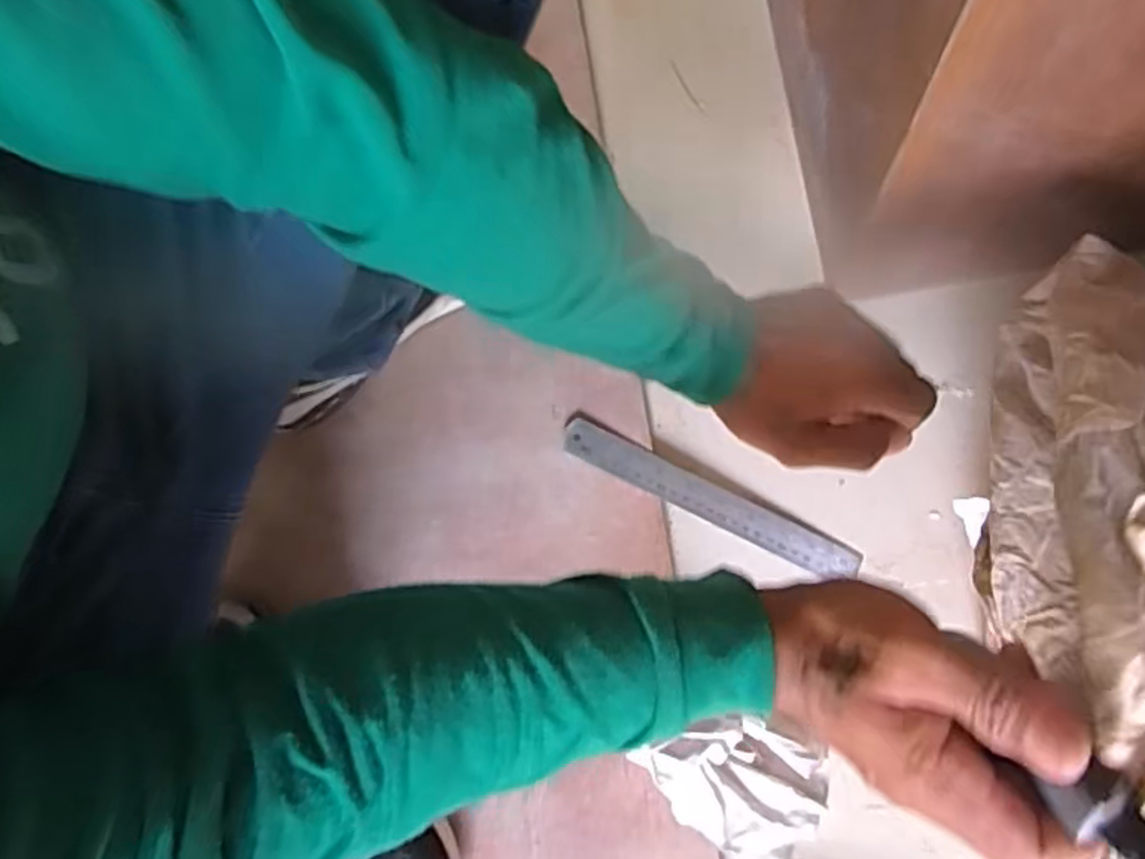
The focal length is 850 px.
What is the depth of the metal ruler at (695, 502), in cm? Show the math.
Opposite edges: (565, 424), (858, 575)
Actual size ≈ 24.8 cm
Size in pixels = sqrt((858 - 565)^2 + (575 - 424)^2) = 330 px
Distance from the camera = focal length * actual size / size in pixels = 850 * 24.8 / 330 = 63.9 cm
